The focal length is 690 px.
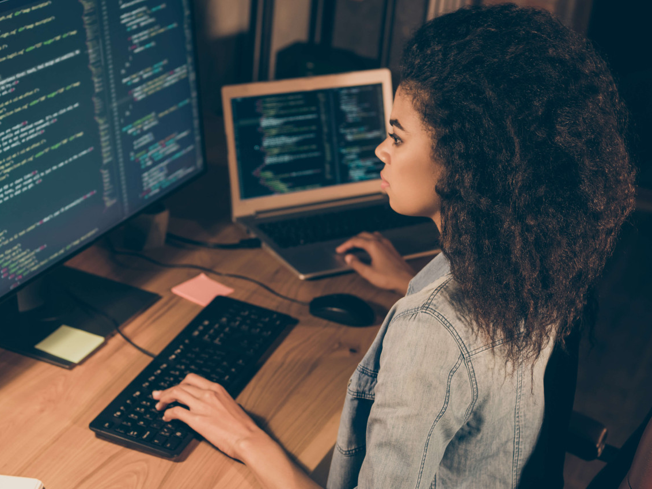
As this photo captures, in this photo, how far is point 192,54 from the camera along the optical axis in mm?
1197

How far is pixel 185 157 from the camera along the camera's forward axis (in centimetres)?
124

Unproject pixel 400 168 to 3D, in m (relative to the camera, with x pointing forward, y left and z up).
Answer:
(0.74, -0.08, 0.08)

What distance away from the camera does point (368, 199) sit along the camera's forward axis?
1.47 metres

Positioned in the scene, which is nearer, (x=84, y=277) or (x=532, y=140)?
(x=532, y=140)

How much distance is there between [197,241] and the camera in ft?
4.31

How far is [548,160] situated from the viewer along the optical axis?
65 cm

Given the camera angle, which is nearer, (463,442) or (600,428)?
(463,442)

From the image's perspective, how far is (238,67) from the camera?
213 cm

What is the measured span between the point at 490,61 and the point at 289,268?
67cm

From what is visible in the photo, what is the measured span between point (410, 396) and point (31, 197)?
1.91 feet

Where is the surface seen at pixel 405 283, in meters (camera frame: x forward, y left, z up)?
(1.20, -0.14, -0.07)

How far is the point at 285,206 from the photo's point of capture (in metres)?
1.41

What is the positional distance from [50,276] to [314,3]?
56.1 inches

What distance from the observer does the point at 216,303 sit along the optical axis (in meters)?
1.07

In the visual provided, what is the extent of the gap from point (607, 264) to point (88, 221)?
74 cm

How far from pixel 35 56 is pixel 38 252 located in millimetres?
269

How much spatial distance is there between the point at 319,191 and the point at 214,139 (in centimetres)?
45

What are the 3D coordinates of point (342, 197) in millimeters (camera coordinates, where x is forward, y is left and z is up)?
(1457, -36, 99)

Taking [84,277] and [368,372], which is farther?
[84,277]

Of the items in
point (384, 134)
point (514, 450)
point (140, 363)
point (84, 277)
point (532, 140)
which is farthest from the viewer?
point (384, 134)

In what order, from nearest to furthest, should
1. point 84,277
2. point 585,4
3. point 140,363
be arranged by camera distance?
point 140,363 < point 84,277 < point 585,4

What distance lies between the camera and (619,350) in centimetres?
236
